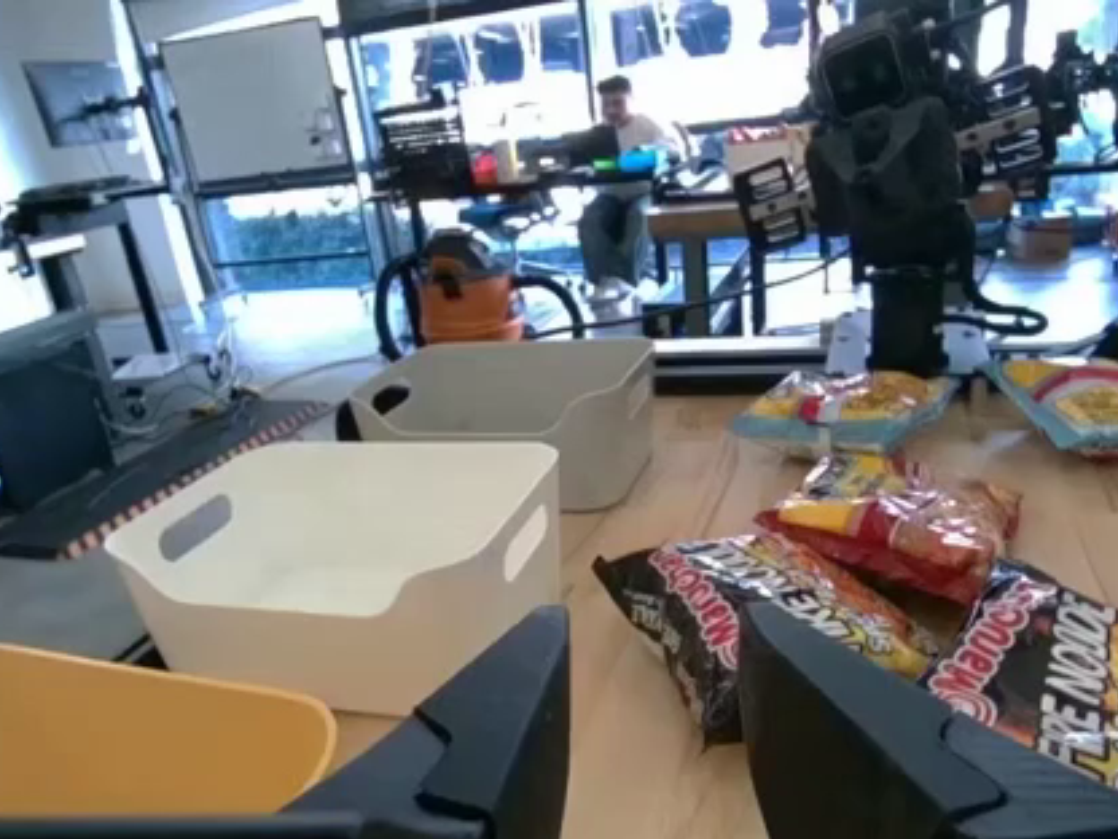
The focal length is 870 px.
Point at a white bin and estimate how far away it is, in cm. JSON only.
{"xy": [342, 563], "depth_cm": 52.8}
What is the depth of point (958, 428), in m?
0.64
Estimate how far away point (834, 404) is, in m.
0.59
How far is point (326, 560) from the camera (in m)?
0.53
